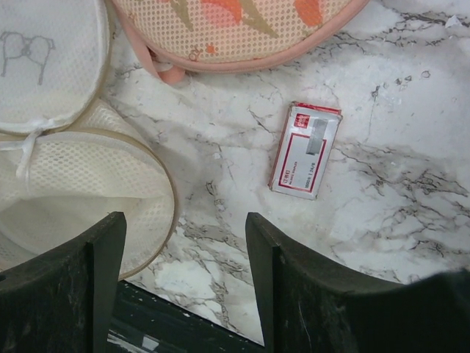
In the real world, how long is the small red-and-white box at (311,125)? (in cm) 7.0
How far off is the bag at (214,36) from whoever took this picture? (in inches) 8.1
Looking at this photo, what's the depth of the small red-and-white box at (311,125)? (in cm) 23.9
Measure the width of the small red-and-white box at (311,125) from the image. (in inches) 1.5
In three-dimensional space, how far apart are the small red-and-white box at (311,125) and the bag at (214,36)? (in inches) 3.8
